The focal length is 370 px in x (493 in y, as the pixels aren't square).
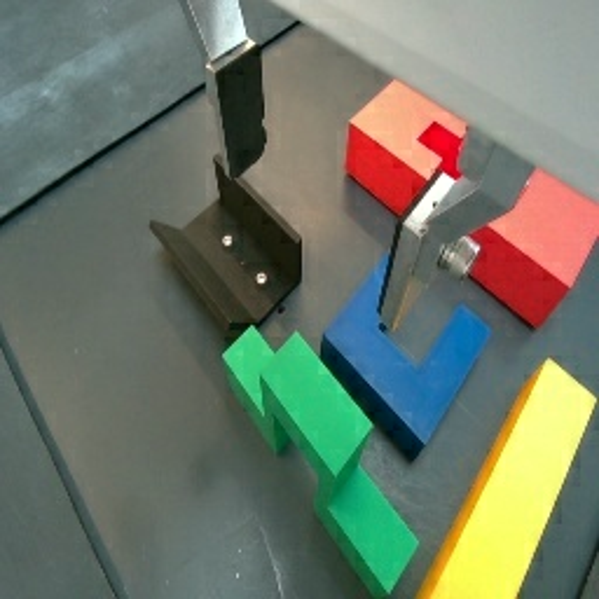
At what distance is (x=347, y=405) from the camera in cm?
20.0

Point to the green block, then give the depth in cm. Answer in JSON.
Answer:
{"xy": [317, 434], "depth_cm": 19.3}

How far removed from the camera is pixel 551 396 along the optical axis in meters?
0.27

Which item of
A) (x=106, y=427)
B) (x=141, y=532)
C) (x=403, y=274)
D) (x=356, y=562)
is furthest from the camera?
(x=106, y=427)

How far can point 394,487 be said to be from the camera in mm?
276

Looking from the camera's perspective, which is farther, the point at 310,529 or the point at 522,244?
the point at 522,244

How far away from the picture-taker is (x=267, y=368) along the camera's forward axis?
209mm

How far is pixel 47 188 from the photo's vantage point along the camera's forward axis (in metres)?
0.41

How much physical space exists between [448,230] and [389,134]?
29.1cm

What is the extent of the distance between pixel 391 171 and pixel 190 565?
313 millimetres

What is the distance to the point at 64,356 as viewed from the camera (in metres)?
0.32

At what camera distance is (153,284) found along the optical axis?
0.36 meters

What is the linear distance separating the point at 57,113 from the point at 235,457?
0.36m

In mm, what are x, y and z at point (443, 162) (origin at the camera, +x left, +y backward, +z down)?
(-163, -394, -111)

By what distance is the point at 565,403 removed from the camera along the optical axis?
0.26 meters

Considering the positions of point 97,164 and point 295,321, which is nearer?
point 295,321

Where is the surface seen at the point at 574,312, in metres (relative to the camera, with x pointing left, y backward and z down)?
(-0.265, -0.341, 0.009)

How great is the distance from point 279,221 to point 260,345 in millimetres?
93
